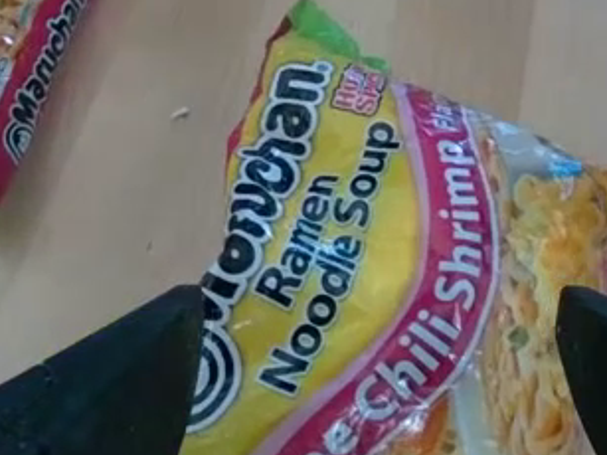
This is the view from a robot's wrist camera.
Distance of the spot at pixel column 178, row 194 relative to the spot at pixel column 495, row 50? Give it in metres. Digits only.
0.118
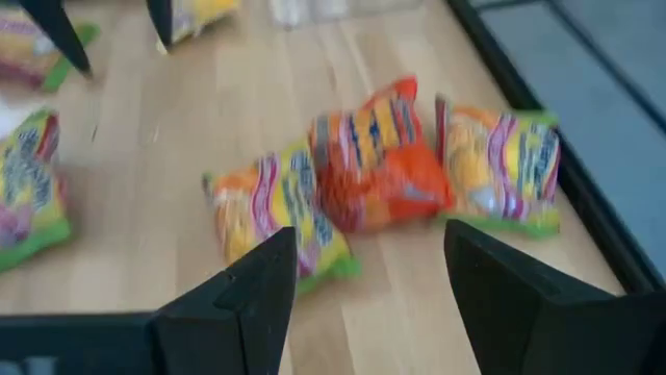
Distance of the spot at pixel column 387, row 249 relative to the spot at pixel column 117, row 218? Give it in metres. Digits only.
0.266
